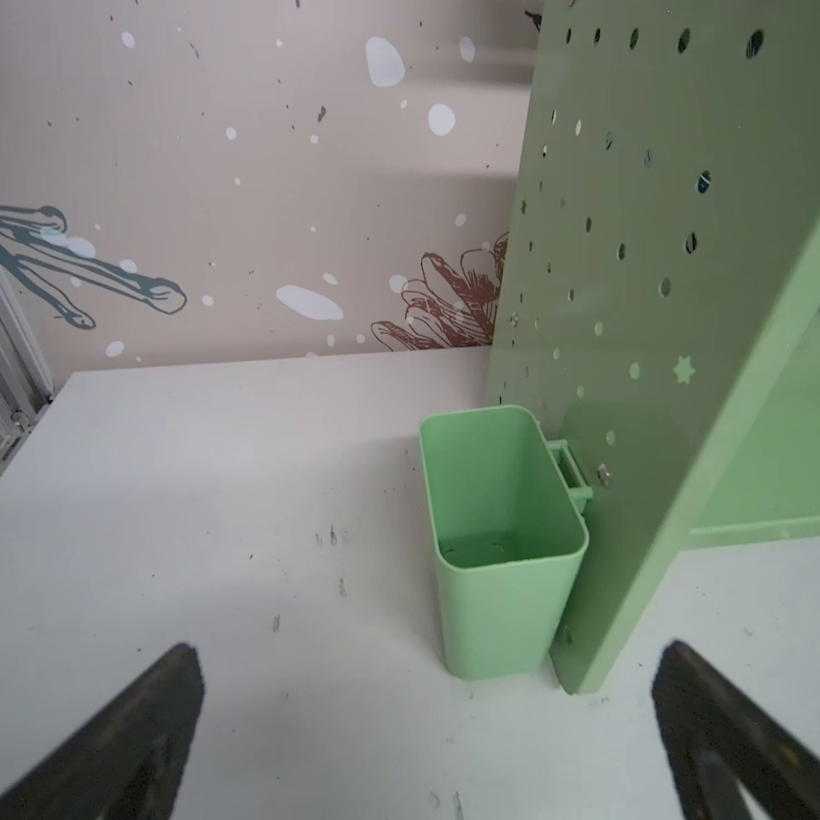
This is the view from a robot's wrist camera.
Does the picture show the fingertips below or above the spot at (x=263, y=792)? above
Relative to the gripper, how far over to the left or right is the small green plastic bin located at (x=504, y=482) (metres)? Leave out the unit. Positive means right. +0.048
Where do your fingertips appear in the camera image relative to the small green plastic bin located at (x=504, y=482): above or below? below
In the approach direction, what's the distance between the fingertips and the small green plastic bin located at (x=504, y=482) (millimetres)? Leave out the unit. 159
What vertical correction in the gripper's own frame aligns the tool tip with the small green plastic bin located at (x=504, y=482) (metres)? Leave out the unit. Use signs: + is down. +0.074
